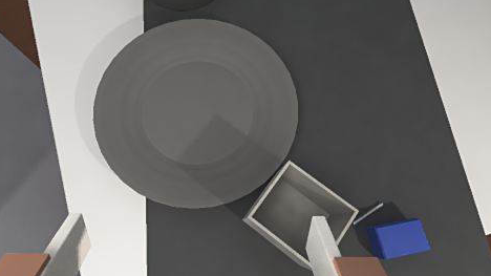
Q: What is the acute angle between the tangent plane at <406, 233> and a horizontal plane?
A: 0°.
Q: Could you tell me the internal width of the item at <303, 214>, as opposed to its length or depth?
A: 5.8 centimeters.
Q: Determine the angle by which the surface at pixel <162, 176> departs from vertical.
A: 69°.
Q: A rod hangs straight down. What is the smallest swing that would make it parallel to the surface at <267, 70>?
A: 69°.
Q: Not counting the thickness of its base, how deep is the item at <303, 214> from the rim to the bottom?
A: 5.9 centimeters.
